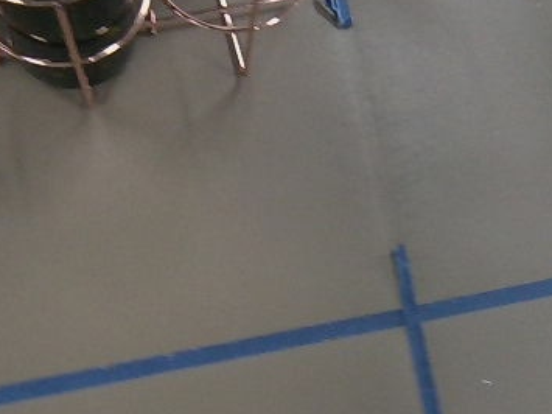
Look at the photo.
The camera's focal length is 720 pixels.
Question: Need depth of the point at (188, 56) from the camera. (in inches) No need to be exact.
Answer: 17 inches

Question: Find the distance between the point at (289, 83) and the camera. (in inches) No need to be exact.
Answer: 17 inches

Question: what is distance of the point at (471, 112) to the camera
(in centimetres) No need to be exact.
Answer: 44 centimetres

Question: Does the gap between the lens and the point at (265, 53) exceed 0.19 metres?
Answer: Yes

